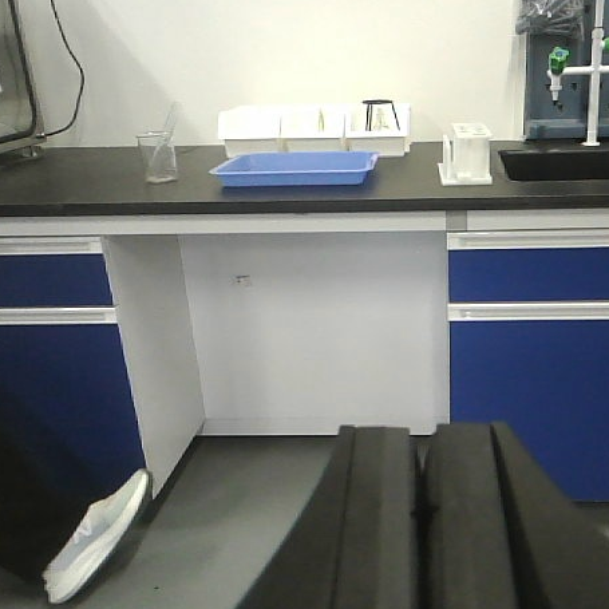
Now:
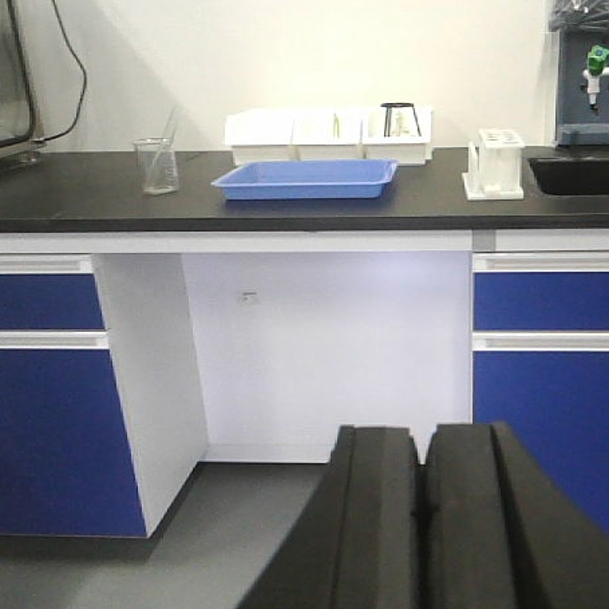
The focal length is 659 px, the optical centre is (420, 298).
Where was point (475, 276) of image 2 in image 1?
[450, 253]
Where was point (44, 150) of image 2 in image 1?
[45, 145]
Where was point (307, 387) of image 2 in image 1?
[296, 364]
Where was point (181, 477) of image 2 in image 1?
[180, 449]
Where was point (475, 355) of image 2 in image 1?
[451, 324]
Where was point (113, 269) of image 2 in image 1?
[120, 250]
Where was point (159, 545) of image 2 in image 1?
[161, 510]
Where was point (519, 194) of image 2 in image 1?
[488, 180]
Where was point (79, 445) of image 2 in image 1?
[88, 414]
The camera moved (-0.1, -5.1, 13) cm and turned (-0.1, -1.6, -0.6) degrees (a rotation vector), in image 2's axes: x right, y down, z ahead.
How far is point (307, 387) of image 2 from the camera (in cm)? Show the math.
Match in image 1: (296, 364)
Lens distortion: small
Without the rotation = (296, 364) rotated by (0.1, 1.6, 0.6) degrees = (314, 361)
Parallax in y = 361 - 387 = -26 px
Pixels from centre = 361 - 298 = 63 px
Depth = (focal length × move down - pixels from centre × move ahead) / parallax = (659 × (-5.1) - 63 × 13) / (-26) = (-3360.9 - 819) / (-26) = -4179.9 / (-26) = 160.8 cm
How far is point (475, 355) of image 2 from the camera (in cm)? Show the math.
Match in image 1: (451, 324)
Lens distortion: small
Without the rotation = (451, 324) rotated by (0.1, 1.6, 0.6) degrees = (469, 323)
Parallax in y = 323 - 355 = -32 px
Pixels from centre = 323 - 298 = 25 px
Depth = (focal length × move down - pixels from centre × move ahead) / parallax = (659 × (-5.1) - 25 × 13) / (-32) = (-3360.9 - 325) / (-32) = -3685.9 / (-32) = 115.2 cm
